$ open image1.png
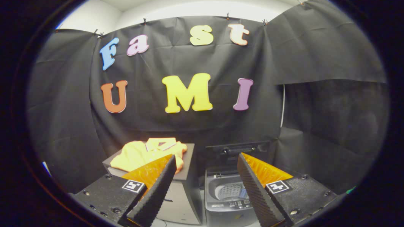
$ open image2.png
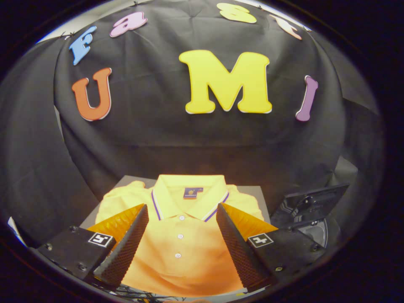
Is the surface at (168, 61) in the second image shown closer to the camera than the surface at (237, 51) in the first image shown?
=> Yes
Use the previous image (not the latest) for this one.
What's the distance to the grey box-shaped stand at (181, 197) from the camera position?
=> ~37.7 centimeters
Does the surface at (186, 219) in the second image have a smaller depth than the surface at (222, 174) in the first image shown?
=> Yes
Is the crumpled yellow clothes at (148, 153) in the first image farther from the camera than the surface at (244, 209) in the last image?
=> Yes
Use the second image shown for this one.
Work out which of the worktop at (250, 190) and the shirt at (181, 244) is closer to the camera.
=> The shirt
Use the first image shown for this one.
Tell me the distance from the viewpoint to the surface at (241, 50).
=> ~85.9 centimeters
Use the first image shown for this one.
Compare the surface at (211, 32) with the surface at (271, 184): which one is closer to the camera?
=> The surface at (271, 184)
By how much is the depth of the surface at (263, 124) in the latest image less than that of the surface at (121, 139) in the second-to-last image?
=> 37.0 centimeters
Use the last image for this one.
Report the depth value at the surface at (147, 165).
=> ~70.8 centimeters
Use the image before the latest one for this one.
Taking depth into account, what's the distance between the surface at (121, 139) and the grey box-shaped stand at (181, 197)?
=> ~91.1 centimeters
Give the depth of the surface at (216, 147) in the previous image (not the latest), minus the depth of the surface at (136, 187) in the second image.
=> 36.7 centimeters
